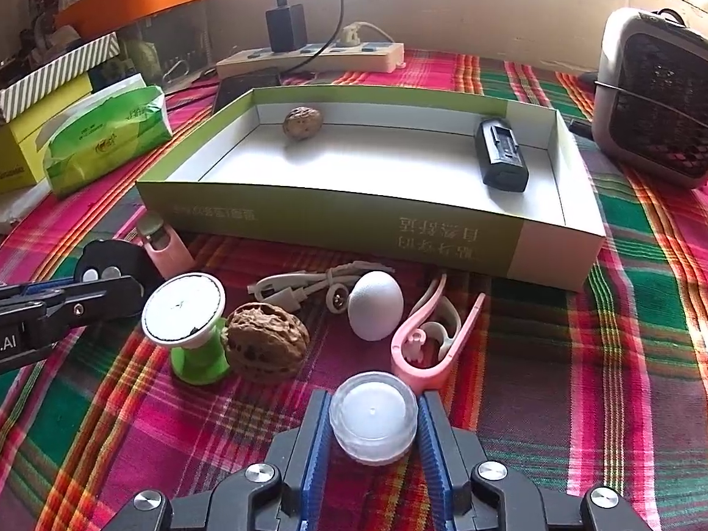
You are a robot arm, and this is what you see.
Q: What's farther from the viewpoint: the green-walled white box or the white egg?
1. the white egg 2. the green-walled white box
A: 2
Q: I'd like to know the distance between the pink clip located at (422, 380) and the green-walled white box located at (388, 179).
1. 0.141 meters 2. 0.068 meters
A: 1
Q: The walnut located at (266, 344) is how far from the camera?
1. 0.171 meters 2. 0.241 meters 3. 0.086 meters 4. 0.121 meters
A: 4
Q: will need to grip the white egg, how wide is it
A: 0.020 meters
Q: What's the range from the camera to the pink clip located at (422, 380)?
1. 0.071 meters 2. 0.119 meters
A: 2
